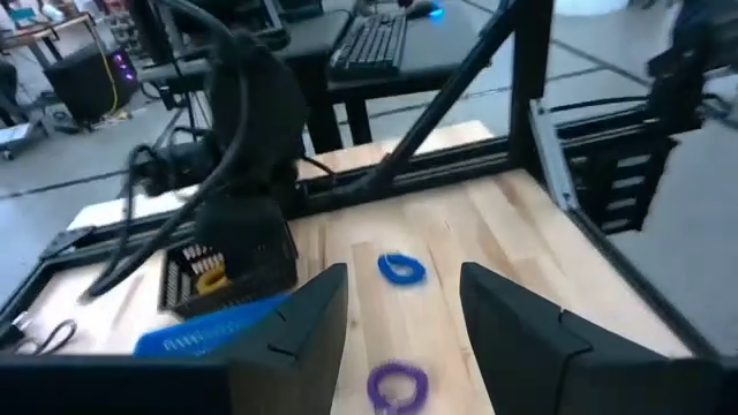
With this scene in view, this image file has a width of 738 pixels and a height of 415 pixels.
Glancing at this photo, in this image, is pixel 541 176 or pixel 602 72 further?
pixel 602 72

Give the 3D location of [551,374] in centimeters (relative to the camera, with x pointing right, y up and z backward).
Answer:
(3.1, -2.8, -6.3)

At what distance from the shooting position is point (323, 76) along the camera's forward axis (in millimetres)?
792

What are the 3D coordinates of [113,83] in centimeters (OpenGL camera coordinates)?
(-291.3, 143.6, -415.5)

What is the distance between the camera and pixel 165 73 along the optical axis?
83.9 cm

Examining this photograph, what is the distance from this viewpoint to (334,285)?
3.44 inches

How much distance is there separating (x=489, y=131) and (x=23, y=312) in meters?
0.731

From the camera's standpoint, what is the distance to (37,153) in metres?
3.526

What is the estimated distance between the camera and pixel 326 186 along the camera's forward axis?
57.6 cm

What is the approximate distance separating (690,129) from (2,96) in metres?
5.503

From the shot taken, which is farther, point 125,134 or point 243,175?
point 125,134

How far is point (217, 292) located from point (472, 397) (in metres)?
0.273

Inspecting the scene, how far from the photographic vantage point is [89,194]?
2682mm

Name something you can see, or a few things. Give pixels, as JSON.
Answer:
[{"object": "purple ring", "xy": [397, 386]}]

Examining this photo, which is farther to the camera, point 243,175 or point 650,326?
point 650,326

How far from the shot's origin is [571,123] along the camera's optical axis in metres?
0.590

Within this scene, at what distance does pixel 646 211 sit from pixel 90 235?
912mm

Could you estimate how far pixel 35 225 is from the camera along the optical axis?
96.99 inches
